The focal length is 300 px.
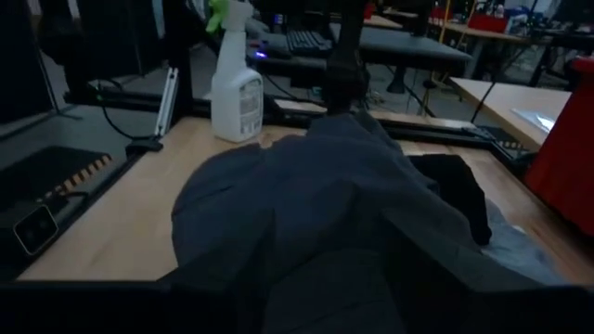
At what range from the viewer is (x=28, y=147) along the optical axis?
2038 millimetres

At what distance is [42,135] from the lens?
7.151ft

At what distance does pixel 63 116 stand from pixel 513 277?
3.197 metres

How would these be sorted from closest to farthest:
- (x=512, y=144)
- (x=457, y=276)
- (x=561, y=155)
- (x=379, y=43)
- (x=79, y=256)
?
1. (x=457, y=276)
2. (x=79, y=256)
3. (x=561, y=155)
4. (x=512, y=144)
5. (x=379, y=43)

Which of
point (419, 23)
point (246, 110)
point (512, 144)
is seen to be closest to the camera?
point (246, 110)

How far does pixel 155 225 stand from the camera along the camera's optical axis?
394 mm

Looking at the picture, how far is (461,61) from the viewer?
1.043 metres

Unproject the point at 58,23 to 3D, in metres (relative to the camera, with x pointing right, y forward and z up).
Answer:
(-0.490, 0.606, 0.294)

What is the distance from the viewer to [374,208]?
0.170 meters

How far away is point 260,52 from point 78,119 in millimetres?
2208

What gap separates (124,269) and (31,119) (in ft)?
9.439

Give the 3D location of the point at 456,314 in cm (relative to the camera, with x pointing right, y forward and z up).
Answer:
(3.2, 6.2, -3.0)

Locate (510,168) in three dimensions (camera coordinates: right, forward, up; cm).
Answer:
(44.1, 62.7, 0.1)

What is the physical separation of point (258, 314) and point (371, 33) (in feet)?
4.394

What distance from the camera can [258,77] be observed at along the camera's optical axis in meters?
0.586

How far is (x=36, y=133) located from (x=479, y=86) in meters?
2.834

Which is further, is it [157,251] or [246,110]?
[246,110]

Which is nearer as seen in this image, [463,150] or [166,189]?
[166,189]

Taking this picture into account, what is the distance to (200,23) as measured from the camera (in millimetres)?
606

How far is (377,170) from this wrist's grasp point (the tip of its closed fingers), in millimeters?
84

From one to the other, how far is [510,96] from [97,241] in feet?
4.116

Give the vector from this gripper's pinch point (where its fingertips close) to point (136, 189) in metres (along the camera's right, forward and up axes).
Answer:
(-0.256, 0.346, -0.013)

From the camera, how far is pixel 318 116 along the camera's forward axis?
733 mm

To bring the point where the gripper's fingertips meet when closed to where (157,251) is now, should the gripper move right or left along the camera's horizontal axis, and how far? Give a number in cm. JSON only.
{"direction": "left", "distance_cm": 18.0}

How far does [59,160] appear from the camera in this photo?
1945 mm

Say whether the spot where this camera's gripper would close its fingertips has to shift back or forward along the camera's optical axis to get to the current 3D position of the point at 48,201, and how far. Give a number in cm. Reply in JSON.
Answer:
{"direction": "forward", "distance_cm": 25.2}

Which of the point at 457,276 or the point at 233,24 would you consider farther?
the point at 233,24
